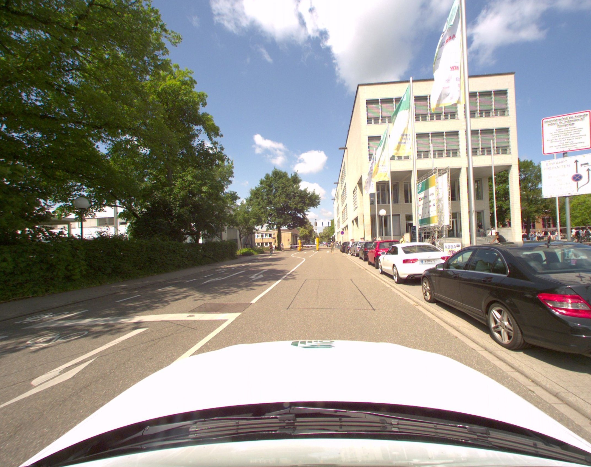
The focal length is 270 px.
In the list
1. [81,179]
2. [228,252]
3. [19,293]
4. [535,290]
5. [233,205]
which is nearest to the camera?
[535,290]

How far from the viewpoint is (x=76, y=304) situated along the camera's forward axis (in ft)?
29.0

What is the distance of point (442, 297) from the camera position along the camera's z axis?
5.60m

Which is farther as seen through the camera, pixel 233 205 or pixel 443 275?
pixel 233 205

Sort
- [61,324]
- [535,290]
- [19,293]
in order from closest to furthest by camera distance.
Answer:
1. [535,290]
2. [61,324]
3. [19,293]

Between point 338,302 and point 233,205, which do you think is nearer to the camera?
point 338,302

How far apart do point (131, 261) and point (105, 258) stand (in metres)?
1.45

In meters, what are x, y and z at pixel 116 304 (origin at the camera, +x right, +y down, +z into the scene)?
(-5.51, 2.17, 8.50)

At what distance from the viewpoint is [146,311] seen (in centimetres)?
707

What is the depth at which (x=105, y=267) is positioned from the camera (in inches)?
496

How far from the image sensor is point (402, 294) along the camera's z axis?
7.49 m

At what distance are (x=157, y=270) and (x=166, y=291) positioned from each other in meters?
6.83

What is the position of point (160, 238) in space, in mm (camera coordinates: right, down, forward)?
(-9657, 373, 19679)

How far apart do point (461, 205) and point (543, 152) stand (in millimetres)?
27510

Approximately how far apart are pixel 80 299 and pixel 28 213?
3464 mm

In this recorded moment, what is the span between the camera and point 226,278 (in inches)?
525

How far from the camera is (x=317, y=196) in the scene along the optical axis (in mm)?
62827

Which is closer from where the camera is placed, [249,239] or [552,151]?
[552,151]

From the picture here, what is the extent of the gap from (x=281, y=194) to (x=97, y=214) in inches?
1528

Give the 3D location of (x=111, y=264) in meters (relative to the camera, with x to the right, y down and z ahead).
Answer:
(-8.54, 1.46, 12.88)

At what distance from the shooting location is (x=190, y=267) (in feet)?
66.4

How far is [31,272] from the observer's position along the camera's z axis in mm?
9689

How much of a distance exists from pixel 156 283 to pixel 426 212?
52.5 ft
